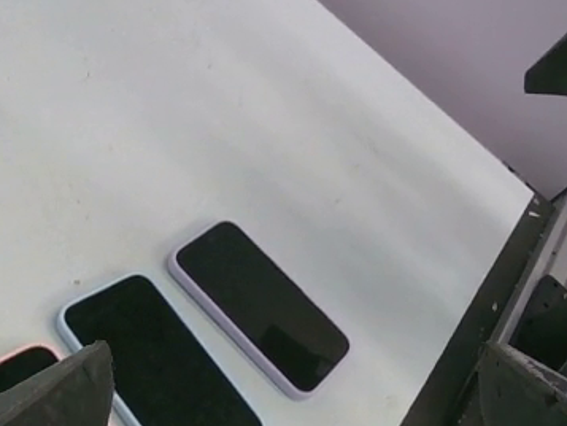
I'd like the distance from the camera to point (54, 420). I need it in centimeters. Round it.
11 cm or so.
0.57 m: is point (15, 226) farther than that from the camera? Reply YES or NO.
NO
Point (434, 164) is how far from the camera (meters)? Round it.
It's 0.72 m away.
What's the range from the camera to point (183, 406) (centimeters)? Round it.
I'd say 40 cm.
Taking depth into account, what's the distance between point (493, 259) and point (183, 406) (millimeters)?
Around 397 mm, point to point.
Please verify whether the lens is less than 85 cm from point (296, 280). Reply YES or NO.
YES
